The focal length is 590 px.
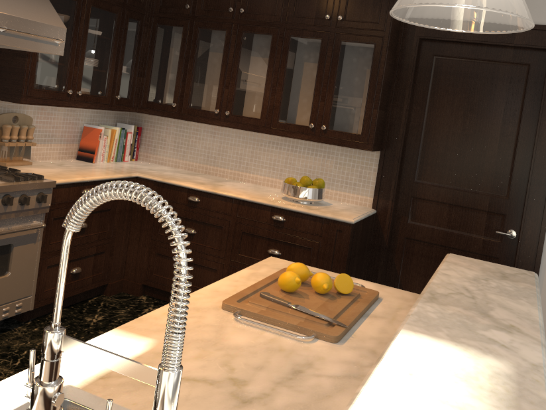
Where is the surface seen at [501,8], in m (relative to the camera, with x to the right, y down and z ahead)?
(0.47, -0.40, 1.15)

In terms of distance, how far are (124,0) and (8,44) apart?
4.64 feet

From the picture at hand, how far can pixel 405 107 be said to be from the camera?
4.17 meters

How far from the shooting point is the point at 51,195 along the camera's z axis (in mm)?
3566

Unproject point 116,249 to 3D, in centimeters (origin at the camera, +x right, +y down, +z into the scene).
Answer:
(-115, 32, 437)

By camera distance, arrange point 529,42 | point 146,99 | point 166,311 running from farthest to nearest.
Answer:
point 146,99 → point 529,42 → point 166,311

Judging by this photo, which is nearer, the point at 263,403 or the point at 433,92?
the point at 263,403

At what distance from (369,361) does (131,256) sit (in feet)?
10.3

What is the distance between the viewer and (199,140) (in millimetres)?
4866

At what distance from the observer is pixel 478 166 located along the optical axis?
4121 millimetres

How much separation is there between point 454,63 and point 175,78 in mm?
2124

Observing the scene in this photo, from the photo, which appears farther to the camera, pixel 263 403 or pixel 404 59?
pixel 404 59

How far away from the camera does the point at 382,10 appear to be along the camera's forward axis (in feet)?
12.7

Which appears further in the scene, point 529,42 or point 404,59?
point 404,59

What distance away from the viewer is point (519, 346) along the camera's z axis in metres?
1.39

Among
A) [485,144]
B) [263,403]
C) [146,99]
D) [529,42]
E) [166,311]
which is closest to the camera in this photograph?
[263,403]

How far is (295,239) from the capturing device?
3.96 metres

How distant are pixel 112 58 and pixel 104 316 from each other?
1.86 metres

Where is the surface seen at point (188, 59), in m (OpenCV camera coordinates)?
(-0.66, -1.14, 4.49)

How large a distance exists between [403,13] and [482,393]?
33.6 inches

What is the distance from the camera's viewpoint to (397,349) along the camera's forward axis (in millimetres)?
1260

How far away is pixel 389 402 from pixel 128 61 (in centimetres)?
399

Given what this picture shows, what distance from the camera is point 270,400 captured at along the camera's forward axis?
53.7 inches
